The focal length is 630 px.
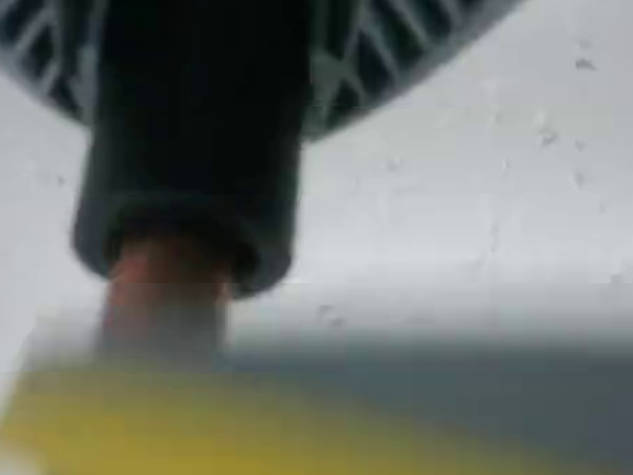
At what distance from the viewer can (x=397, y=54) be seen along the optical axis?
103 millimetres

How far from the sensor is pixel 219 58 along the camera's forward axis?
0.099 metres

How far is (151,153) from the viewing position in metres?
0.094

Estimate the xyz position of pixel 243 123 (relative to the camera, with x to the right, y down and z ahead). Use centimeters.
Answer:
(-1.1, -1.8, 9.7)

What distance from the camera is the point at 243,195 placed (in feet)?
0.311

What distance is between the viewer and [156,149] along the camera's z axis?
94 millimetres

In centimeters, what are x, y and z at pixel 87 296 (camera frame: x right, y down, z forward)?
(-10.6, 2.7, 29.7)

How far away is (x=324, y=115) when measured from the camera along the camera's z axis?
0.117 meters

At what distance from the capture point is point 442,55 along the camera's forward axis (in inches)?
3.91

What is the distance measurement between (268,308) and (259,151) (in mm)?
195

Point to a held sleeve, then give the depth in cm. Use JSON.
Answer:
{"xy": [196, 89], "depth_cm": 9.7}

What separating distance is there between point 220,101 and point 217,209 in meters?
0.017

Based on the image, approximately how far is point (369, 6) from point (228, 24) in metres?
0.023

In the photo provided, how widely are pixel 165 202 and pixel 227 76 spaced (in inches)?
0.89

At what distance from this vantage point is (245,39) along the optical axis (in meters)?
0.102
